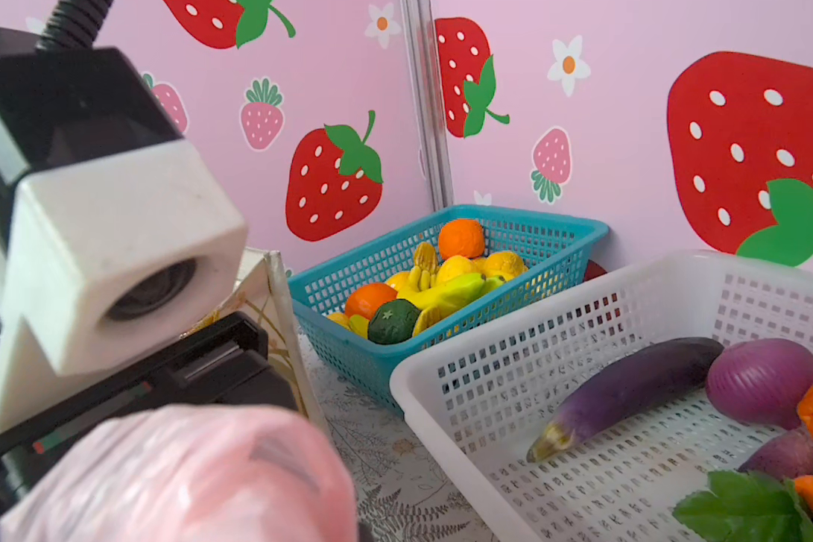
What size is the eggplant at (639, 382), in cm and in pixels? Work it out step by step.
Actual size ≈ 17.4 cm
Endpoints: (548, 425), (722, 345)
Size in the image = √((722 − 548)² + (425 − 345)²) = 192 px
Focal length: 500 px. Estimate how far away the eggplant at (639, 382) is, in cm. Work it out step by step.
Depth = focal length × actual size / size in the image = 500 × 17.4 / 192 = 45.3 cm
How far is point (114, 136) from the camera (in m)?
0.079
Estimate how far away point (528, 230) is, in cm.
68.5
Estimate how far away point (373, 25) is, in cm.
79.5
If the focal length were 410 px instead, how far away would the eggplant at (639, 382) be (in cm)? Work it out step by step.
Depth = focal length × actual size / size in the image = 410 × 17.4 / 192 = 37.2 cm
